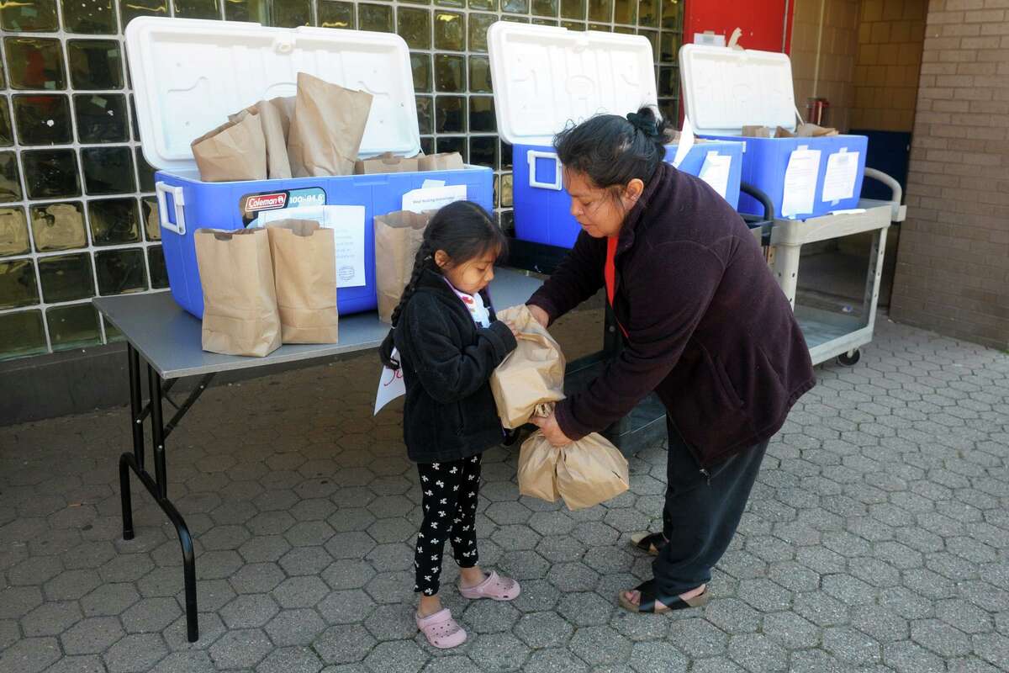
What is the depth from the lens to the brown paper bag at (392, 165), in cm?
271.1
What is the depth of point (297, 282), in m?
2.246
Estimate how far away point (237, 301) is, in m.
2.164
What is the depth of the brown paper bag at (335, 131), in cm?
251.6
